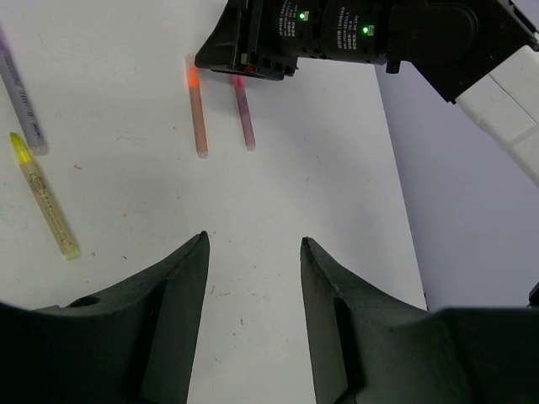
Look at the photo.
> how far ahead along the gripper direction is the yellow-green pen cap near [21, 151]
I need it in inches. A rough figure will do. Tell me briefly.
Still 4 inches.
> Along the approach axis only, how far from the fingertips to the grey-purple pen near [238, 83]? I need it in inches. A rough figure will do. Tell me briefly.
Approx. 12 inches.
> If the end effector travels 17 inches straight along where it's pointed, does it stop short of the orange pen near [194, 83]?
No
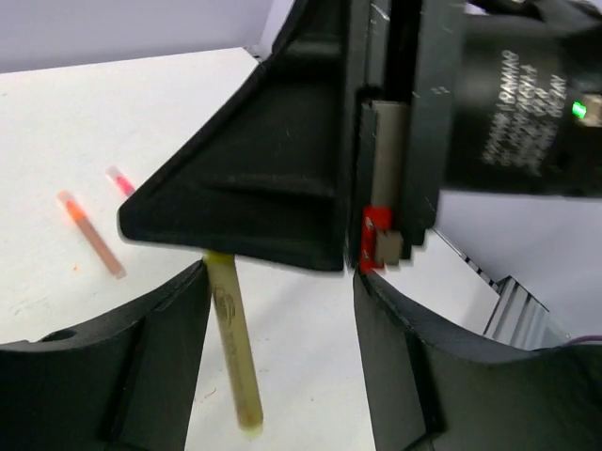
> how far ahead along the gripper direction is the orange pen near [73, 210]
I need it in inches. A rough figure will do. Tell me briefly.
Still 7 inches.
